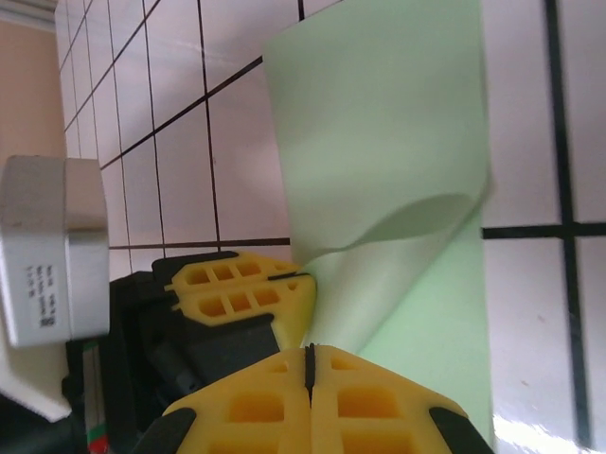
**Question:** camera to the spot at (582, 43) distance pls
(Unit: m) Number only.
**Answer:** 0.098

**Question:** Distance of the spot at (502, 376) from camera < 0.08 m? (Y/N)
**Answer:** N

